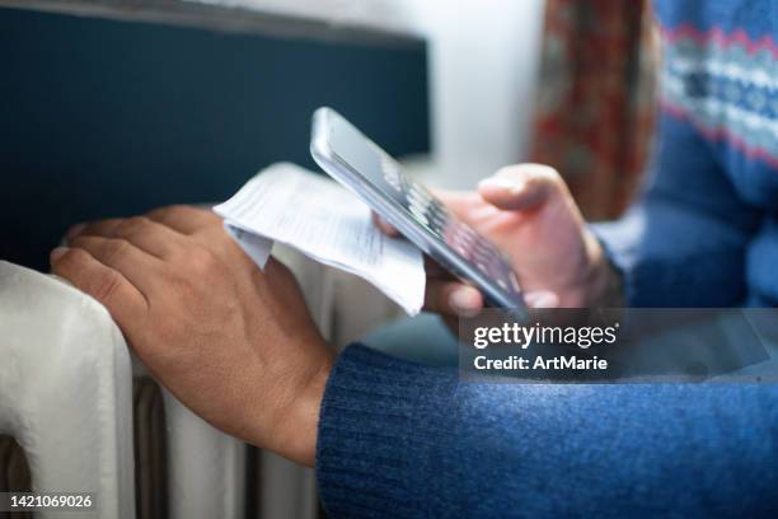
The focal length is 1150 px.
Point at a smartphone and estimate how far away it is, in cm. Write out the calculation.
Pixel: (412, 209)
Opposite edges: (313, 122), (524, 308)
Apparent size = √((524 − 313)² + (308 − 122)²) = 281 px
True size ≈ 13.5 cm
Depth = focal length × true size / apparent size = 1150 × 13.5 / 281 = 55.2 cm
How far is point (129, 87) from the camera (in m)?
0.675
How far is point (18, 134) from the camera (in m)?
0.611
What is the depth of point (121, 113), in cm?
67.2
